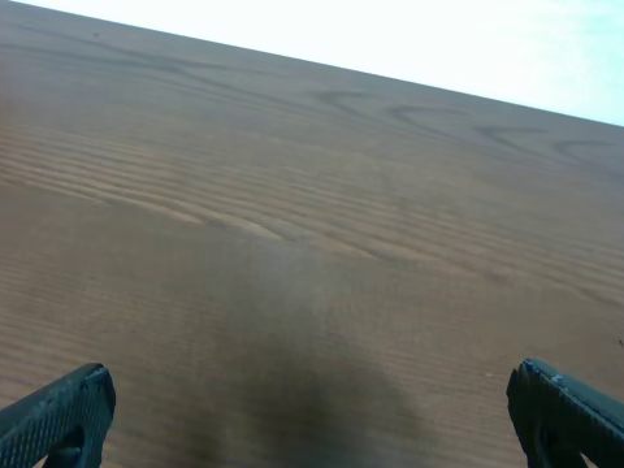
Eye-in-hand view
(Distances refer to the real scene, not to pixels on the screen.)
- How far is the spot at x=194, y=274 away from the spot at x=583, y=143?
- 50.6 centimetres
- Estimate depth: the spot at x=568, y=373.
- 27.5 centimetres
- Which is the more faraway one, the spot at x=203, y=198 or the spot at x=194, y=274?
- the spot at x=203, y=198
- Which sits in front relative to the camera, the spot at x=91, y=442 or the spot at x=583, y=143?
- the spot at x=91, y=442
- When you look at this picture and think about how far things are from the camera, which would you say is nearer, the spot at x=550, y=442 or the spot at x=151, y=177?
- the spot at x=550, y=442
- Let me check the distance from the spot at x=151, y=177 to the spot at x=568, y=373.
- 34.4 centimetres
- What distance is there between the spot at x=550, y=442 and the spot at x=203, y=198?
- 30.4 centimetres
